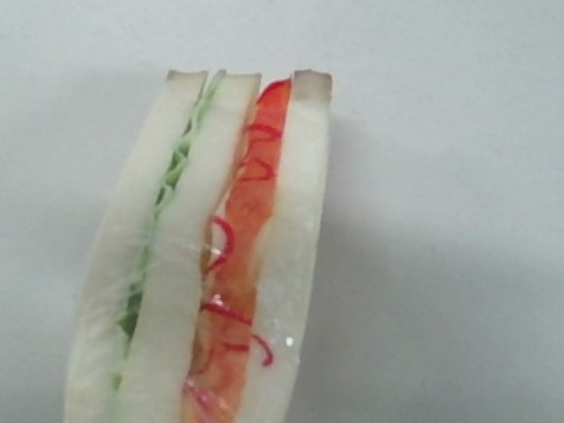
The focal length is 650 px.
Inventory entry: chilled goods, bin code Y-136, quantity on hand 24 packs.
Operator: camera to point [138, 164] distance pls
A rough figure will do.
Robot: That's 16cm.
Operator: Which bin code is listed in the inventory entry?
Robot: Y-136
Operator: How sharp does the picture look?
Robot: Slightly soft and grainy.
Operator: Point [24, 312] and point [226, 312]: which is further from the camera?
Robot: I'd go with point [24, 312].
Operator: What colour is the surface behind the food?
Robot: The surface is a plain light grey.
Operator: What distance is there between point [226, 312] and point [189, 118]? A rough figure will do.
Robot: roughly 6cm
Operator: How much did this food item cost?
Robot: I can't tell the price, as nothing in the photo shows it.
Operator: Checking: how far is the sandwich at pixel [201, 312] from my camera right now? A rough figure will do.
Robot: Roughly 13cm.
